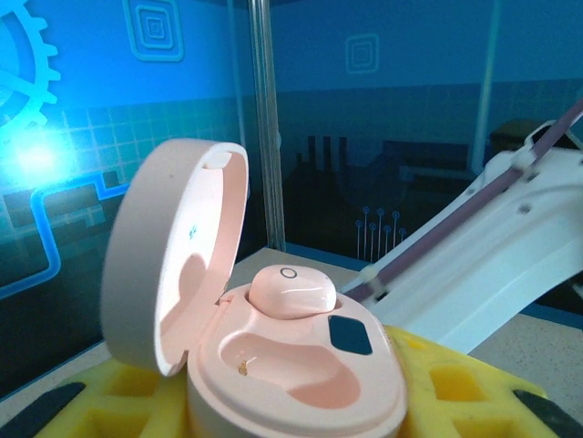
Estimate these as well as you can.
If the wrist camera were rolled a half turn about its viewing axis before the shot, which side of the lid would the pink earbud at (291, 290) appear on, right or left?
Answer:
left
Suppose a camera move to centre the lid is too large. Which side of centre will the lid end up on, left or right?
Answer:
right
